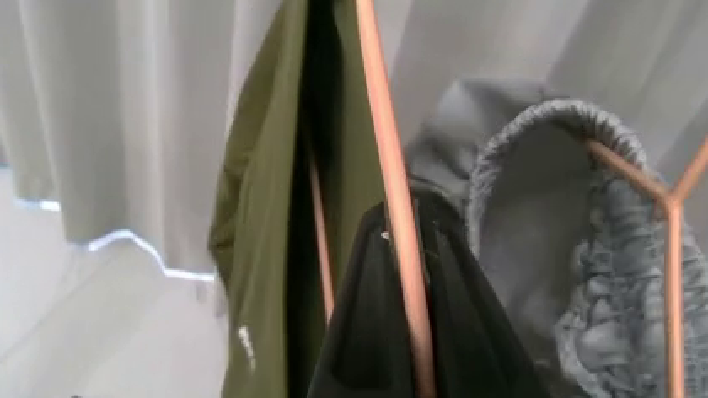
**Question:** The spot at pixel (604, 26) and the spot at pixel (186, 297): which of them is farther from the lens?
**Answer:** spot at pixel (186, 297)

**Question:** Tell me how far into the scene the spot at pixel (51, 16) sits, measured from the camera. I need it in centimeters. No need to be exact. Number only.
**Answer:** 99

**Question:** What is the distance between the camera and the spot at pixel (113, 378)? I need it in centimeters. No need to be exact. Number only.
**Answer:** 111

